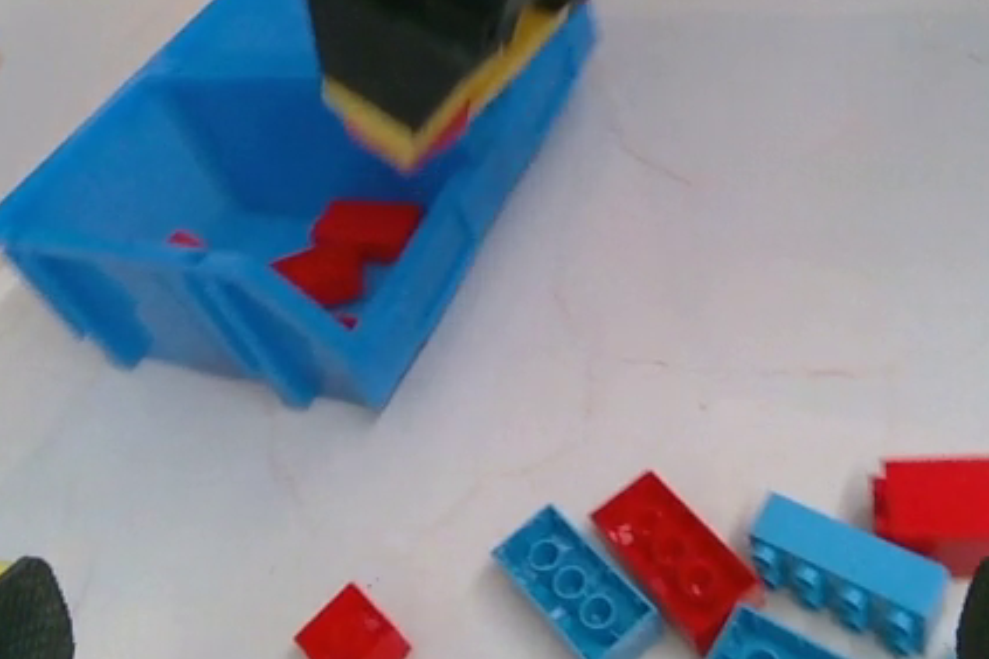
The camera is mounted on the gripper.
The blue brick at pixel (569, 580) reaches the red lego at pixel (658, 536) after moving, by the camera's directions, 0.034 m right, 0.018 m up and 0.002 m back.
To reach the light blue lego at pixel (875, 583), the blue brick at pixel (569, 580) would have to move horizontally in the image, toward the right.
